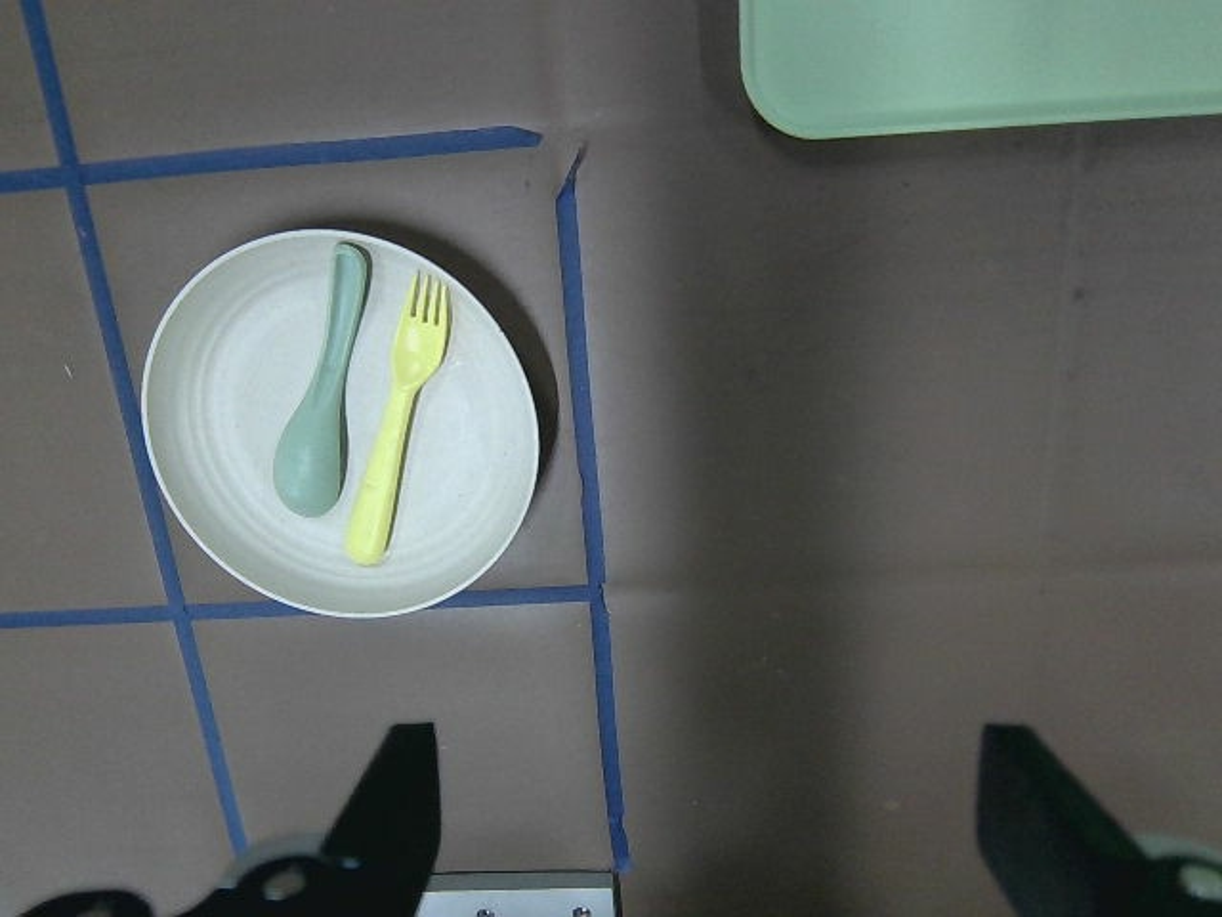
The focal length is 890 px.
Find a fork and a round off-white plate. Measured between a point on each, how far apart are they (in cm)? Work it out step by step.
Fork: pixel (422, 335), depth ≈ 44.5 cm
Round off-white plate: pixel (235, 348), depth ≈ 45.9 cm
Difference in the image plane ≈ 10.0 cm
Depth difference = 45.9 - 44.5 = 1.4 cm
Distance = √(difference in the image plane² + depth difference²) = √(10.0² + 1.4²) = 10.1 cm
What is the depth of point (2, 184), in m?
0.44
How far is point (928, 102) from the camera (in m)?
0.41
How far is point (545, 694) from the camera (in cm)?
52.3
